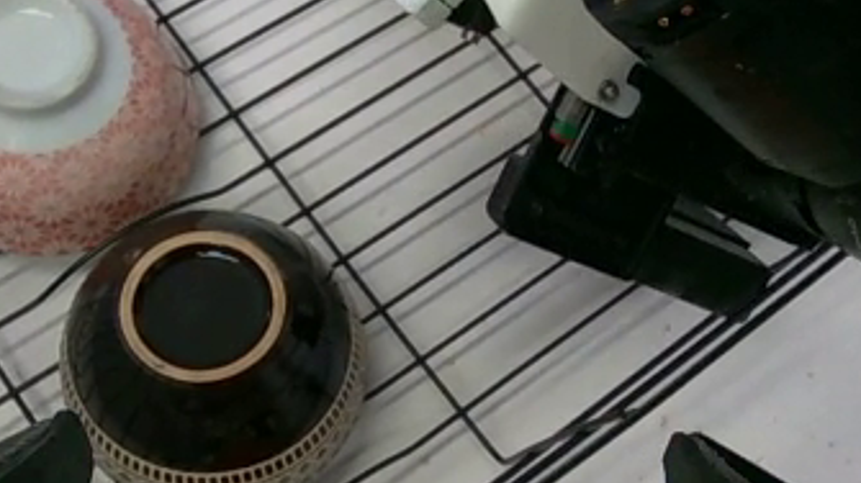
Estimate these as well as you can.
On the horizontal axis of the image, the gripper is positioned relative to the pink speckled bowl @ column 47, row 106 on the right.
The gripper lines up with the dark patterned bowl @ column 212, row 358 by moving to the left.
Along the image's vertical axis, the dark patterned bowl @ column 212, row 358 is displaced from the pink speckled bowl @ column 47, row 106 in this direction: down.
